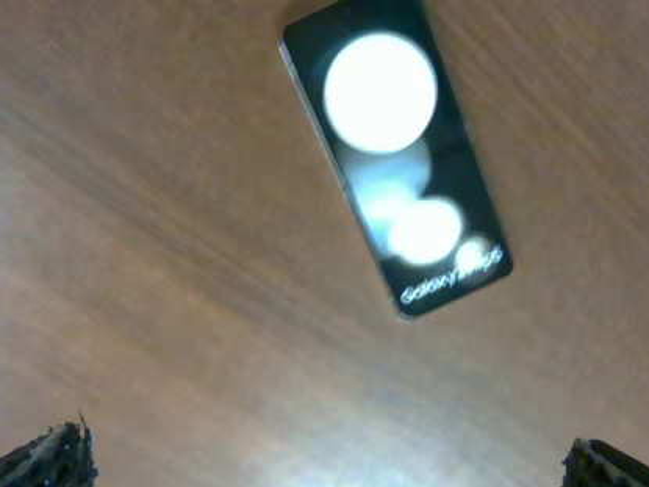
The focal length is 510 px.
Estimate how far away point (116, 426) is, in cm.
29.2
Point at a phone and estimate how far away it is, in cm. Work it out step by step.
Position in the image: (360, 49)
Edge pixels: (337, 176), (462, 122)
Apparent size = √((462 - 337)² + (176 - 122)²) = 136 px
Real size ≈ 7.0 cm
Distance from the camera = focal length × real size / apparent size = 510 × 7.0 / 136 = 26.2 cm
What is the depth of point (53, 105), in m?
0.24
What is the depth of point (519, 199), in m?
0.28
